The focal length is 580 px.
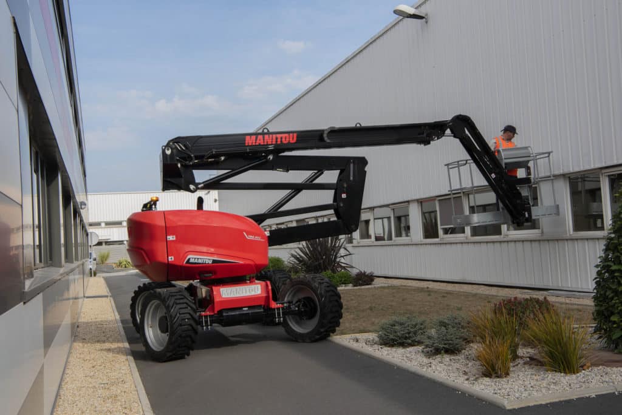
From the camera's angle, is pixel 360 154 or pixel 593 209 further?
pixel 360 154

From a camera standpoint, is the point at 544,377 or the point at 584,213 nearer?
the point at 544,377

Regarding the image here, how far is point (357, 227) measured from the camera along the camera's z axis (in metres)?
9.18

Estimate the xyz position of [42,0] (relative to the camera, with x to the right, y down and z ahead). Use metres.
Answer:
(-2.65, -2.05, 5.76)

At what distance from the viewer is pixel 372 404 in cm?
537

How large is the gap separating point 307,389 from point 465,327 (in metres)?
2.57

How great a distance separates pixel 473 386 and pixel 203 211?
4.61 meters

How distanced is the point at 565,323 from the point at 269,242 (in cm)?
496

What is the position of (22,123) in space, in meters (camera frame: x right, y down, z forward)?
(-1.98, -0.58, 4.02)

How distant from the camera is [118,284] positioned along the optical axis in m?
28.6

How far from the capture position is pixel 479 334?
6.74m

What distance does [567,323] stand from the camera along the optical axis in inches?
230

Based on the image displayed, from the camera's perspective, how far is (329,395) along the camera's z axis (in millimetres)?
5754

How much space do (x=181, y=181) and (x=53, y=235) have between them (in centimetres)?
193

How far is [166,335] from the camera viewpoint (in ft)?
27.0

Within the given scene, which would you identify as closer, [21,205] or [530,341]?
[21,205]

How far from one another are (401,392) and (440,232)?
38.7 ft

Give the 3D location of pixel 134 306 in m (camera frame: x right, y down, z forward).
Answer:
(-2.88, 1.62, 9.53)

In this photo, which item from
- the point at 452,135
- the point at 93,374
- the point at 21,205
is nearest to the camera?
the point at 21,205

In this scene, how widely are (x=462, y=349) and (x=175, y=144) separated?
481cm

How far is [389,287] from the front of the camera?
16.6m

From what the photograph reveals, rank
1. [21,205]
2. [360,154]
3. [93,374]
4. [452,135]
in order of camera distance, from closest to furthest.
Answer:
[21,205] < [93,374] < [452,135] < [360,154]

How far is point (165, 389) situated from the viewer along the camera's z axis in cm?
643
